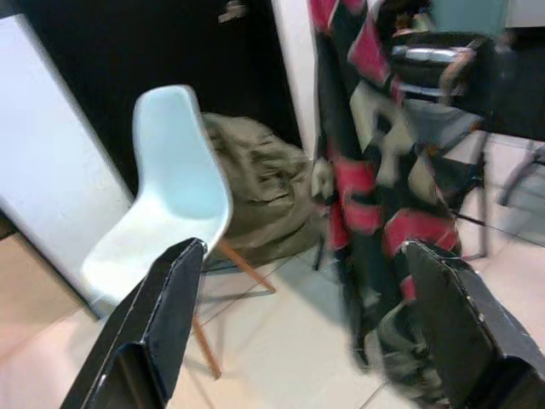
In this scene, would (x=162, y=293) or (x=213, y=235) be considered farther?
(x=213, y=235)

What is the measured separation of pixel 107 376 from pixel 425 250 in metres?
0.082

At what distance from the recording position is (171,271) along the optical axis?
83 millimetres

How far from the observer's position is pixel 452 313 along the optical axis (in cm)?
8.1

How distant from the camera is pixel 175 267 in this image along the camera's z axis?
0.279 feet

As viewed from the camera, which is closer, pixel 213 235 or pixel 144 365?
pixel 144 365

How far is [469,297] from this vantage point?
76 mm

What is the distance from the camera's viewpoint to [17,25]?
0.905 meters

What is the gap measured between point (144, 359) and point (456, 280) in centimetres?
7.1

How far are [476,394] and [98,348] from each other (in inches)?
3.21

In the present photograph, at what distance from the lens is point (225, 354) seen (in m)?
1.034

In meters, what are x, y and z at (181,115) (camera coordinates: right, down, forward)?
(-0.263, -0.246, 0.970)

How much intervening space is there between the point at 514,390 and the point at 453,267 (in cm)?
2.8

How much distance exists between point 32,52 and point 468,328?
1.197m

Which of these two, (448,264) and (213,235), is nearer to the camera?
(448,264)

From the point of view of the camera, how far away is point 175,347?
0.081m

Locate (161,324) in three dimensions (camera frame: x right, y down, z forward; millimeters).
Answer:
(-25, 26, 74)

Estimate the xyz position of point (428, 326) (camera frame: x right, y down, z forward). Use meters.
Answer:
(0.042, 0.034, 0.093)

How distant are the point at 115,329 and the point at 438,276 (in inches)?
3.03

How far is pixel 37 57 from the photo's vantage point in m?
0.948

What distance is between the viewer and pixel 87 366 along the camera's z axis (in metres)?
0.063
